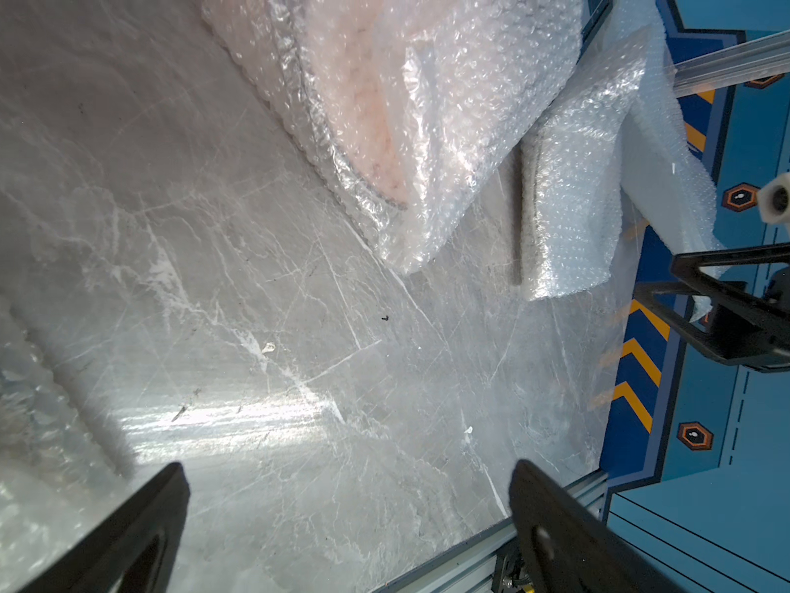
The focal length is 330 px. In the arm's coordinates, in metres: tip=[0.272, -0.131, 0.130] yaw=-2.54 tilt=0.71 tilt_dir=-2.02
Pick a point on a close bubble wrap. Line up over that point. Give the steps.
Close bubble wrap: at (406, 89)
Going straight down, the gripper lands at: (229, 363)
Offset right in the picture ≈ 0.060 m
Offset up in the picture ≈ 0.124 m
Picture right, in the arm's axes = (cos(yaw), sin(yaw)) = (cos(-2.54), sin(-2.54)) = (-0.824, -0.566)
Picture up, in the arm's axes = (-sin(yaw), cos(yaw)) = (0.566, -0.824)
Move = offset right · picture right + offset up · picture up = 0.060 · (-0.824, -0.566) + 0.124 · (0.566, -0.824) = (0.021, -0.136) m
New position = tip + move = (0.272, -0.131) + (0.021, -0.136) = (0.293, -0.267) m
Length of the move = √(0.021² + (-0.136)²) = 0.138 m
Lined up to begin with (within 0.02 m)? 0.138 ≥ 0.02, so no
